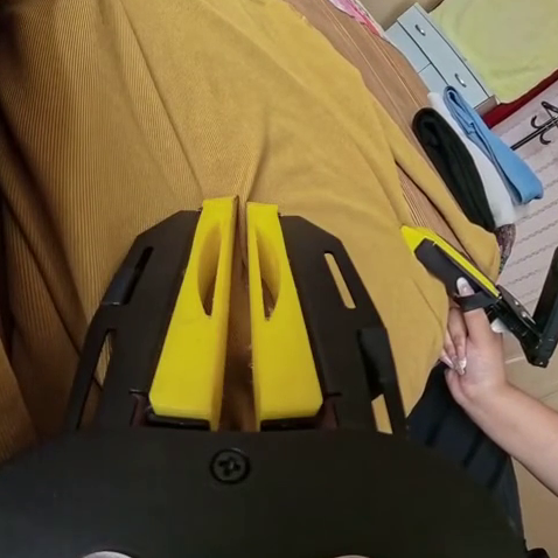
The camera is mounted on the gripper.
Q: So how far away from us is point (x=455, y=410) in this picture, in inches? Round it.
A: ~16 inches
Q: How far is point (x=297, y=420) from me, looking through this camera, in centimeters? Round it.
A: ~7 centimeters
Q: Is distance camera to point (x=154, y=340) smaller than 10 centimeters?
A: yes
